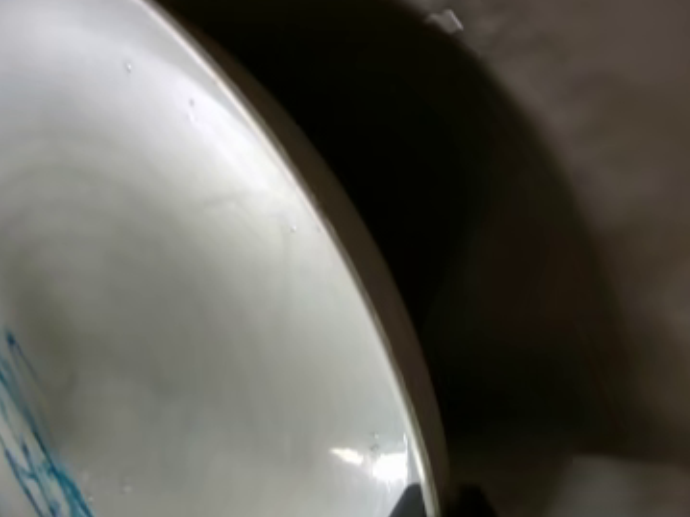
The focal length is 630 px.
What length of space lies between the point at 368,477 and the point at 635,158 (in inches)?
2.63

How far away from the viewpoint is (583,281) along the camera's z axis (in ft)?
0.30

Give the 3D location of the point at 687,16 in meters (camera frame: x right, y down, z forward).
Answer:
(0.044, -0.032, 0.076)

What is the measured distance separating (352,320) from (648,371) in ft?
0.15

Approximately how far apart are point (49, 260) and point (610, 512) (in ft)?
0.40

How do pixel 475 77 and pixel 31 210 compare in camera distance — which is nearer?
pixel 475 77

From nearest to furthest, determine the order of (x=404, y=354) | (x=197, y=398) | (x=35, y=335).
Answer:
(x=404, y=354) → (x=197, y=398) → (x=35, y=335)

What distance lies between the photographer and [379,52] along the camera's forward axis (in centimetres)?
10.2

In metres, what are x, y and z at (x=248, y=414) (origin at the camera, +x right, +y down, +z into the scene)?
(-0.017, 0.029, 0.120)

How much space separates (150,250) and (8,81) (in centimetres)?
4.3

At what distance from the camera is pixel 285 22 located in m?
0.11

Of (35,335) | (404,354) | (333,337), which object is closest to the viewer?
(404,354)

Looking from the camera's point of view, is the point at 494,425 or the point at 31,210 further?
the point at 31,210

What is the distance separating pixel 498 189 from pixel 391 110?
0.02 metres

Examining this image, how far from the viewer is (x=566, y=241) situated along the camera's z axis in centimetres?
9.2

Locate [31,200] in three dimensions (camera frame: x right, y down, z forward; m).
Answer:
(-0.063, -0.012, 0.140)

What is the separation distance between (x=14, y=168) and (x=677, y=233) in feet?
0.42

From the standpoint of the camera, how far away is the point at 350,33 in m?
0.10

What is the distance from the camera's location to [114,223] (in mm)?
128

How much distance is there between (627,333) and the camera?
0.293 ft

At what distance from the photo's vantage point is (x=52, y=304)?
0.15 m

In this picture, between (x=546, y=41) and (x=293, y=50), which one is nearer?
(x=546, y=41)

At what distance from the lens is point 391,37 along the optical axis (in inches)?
3.92
